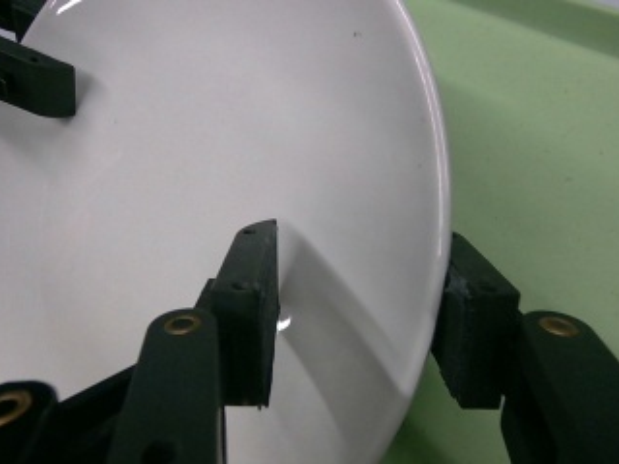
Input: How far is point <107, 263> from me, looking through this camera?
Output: 14.1 centimetres.
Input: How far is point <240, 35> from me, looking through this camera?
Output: 11.0 centimetres.
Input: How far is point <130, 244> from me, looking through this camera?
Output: 13.5 centimetres.
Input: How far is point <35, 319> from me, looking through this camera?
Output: 15.2 centimetres.
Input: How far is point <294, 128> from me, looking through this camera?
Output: 9.7 centimetres.
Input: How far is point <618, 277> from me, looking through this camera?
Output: 11.7 centimetres.
